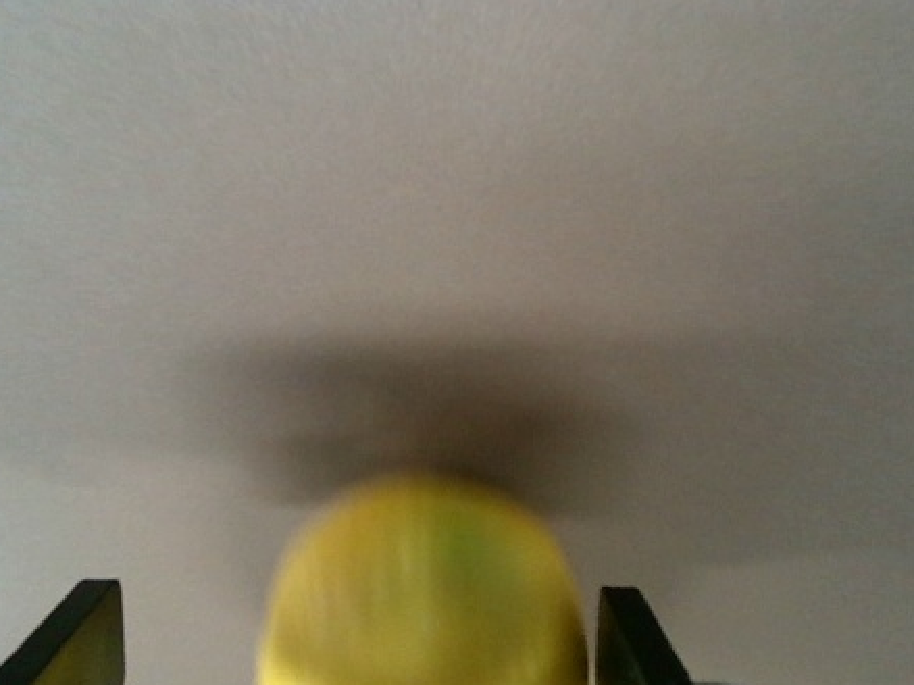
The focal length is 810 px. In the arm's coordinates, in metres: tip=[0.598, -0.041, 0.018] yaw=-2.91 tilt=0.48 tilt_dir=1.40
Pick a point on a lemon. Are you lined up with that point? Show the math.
Lemon: pixel (425, 656)
Spot straight below the gripper: (361, 626)
Offset right in the image ~ 0.017 m
Offset up in the image ~ 0.023 m, ignoring height (the point only appears below the landing spot because of the viewpoint)
Image right, in the arm's axes = (cos(yaw), sin(yaw)) = (cos(-2.91), sin(-2.91)) = (-0.973, -0.230)
Image up, in the arm's axes = (-sin(yaw), cos(yaw)) = (0.230, -0.973)
Move = offset right * image right + offset up * image up = 0.017 * (-0.973, -0.230) + 0.023 * (0.230, -0.973) = (-0.011, -0.026) m
Target = tip + move = (0.598, -0.041) + (-0.011, -0.026) = (0.587, -0.067) m
Length of the move = sqrt((-0.011)**2 + (-0.026)**2) = 0.028 m
Lined up (within 0.02 m)? 0.028 >= 0.02, so no
